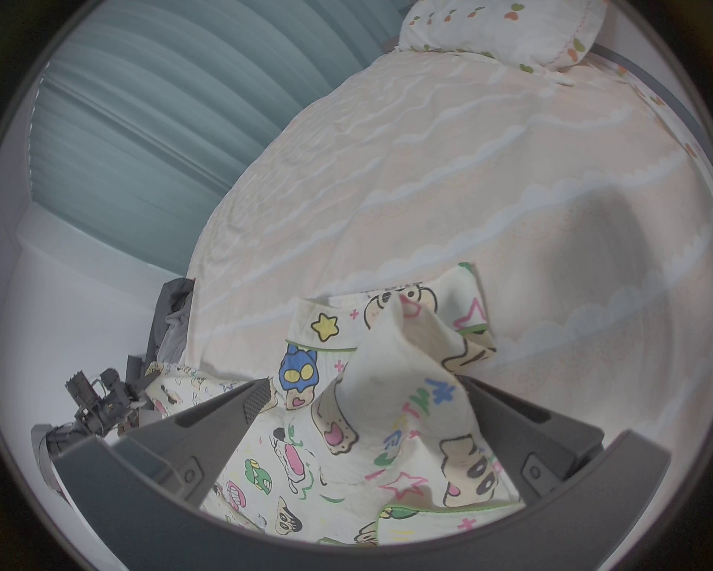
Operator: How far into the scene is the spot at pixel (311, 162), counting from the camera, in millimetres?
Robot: It's about 322 millimetres away.
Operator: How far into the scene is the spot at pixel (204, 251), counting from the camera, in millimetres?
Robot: It's about 739 millimetres away.
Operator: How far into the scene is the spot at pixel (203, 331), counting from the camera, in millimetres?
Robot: It's about 383 millimetres away.
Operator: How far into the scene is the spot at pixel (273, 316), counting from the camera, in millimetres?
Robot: It's about 215 millimetres away.
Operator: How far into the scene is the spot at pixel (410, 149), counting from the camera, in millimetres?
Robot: It's about 175 millimetres away.
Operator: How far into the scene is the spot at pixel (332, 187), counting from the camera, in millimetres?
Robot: It's about 237 millimetres away.
